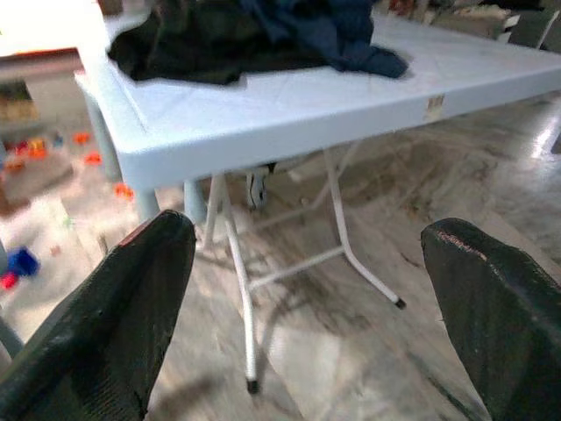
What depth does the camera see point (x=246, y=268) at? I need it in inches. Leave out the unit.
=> 45.6
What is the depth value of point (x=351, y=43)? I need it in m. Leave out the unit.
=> 0.492
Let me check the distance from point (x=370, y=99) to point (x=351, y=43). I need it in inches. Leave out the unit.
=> 5.0
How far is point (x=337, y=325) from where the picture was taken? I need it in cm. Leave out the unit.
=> 100.3
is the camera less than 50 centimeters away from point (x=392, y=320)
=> no
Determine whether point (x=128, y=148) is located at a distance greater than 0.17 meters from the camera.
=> yes
